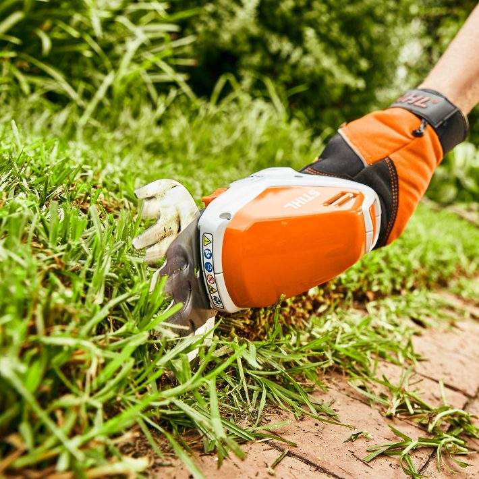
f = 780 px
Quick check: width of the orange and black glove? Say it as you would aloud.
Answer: Four inches.
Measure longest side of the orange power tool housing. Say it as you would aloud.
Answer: Six inches.
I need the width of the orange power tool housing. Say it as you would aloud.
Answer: Four inches.
